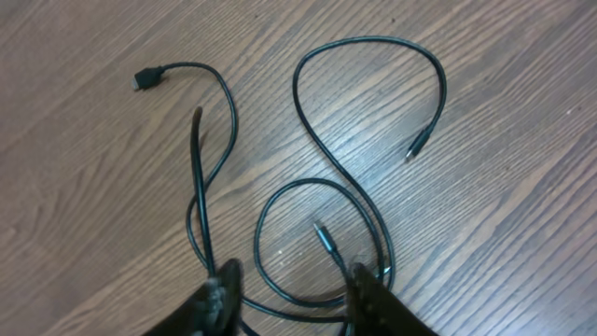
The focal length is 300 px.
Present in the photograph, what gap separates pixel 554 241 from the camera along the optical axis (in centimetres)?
25.1

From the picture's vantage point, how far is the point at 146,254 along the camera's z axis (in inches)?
12.11

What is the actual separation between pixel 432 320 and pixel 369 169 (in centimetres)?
14.0

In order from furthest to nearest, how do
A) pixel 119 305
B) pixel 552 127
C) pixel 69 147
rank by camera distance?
1. pixel 69 147
2. pixel 119 305
3. pixel 552 127

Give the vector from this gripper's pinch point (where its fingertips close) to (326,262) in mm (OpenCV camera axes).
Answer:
(26, 53, 183)

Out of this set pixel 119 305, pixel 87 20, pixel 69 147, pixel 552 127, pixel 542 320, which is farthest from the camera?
pixel 87 20

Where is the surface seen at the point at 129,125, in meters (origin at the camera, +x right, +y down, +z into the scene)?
(-0.190, -0.048, 0.336)

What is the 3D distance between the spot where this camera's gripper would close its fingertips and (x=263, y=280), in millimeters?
205

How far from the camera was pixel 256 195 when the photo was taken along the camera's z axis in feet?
0.981

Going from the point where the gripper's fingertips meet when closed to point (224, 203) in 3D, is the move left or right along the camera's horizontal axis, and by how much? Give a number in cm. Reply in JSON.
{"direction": "left", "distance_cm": 7.4}

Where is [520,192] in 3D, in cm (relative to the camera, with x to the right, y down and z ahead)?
(19.2, 2.1, 26.2)

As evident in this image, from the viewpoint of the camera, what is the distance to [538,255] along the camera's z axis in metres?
0.252

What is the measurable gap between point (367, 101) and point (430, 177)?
0.308ft

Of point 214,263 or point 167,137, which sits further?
point 167,137

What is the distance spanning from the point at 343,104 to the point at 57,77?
34.7cm

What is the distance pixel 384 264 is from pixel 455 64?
0.656ft

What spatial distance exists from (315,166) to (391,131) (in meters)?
0.079

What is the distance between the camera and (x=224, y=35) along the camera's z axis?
1.099 ft

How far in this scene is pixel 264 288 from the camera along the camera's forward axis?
0.929ft

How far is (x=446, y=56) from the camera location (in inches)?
11.46

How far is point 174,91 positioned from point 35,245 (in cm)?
22.8

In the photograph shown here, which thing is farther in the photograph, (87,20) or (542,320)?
(87,20)

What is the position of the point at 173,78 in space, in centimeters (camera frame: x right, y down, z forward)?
(-14.1, -10.0, 33.7)

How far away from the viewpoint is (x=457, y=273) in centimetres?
25.9

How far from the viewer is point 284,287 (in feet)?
0.920

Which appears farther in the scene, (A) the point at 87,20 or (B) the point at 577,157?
(A) the point at 87,20

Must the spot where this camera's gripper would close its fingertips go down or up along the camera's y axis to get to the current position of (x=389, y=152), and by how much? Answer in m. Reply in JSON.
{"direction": "up", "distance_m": 0.049}
